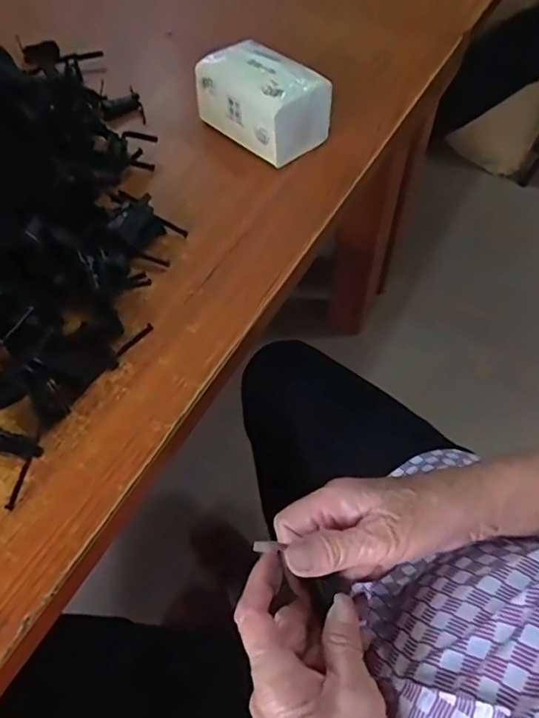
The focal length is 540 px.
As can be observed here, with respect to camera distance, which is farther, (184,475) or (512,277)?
(512,277)

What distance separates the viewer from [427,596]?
335 mm

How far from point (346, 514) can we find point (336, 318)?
91.7cm

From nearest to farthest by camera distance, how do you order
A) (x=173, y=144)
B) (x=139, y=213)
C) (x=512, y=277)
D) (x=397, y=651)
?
1. (x=397, y=651)
2. (x=139, y=213)
3. (x=173, y=144)
4. (x=512, y=277)

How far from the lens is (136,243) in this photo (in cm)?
50.4

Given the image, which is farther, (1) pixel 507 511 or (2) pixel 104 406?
(2) pixel 104 406

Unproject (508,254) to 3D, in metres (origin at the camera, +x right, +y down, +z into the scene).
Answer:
(0.737, -0.324, 1.659)

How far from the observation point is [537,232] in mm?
1567

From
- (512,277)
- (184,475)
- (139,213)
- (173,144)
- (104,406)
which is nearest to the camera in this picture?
(104,406)

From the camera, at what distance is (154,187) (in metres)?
0.58

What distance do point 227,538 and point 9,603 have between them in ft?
2.03

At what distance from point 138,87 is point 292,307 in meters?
0.61

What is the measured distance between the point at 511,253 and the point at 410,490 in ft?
5.05

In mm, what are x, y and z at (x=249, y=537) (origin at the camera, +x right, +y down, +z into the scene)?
(-34, 307, 927)

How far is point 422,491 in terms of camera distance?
317 millimetres

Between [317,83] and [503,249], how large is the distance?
4.240ft

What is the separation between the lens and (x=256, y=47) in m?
0.58

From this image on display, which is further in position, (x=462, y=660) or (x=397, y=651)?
(x=397, y=651)

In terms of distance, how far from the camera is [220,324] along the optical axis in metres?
0.46

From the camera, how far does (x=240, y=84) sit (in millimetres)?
560

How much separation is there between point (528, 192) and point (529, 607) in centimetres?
145.7

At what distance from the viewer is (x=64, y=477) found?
381 mm

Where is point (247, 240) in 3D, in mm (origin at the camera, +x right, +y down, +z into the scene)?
(-21, -116, 525)
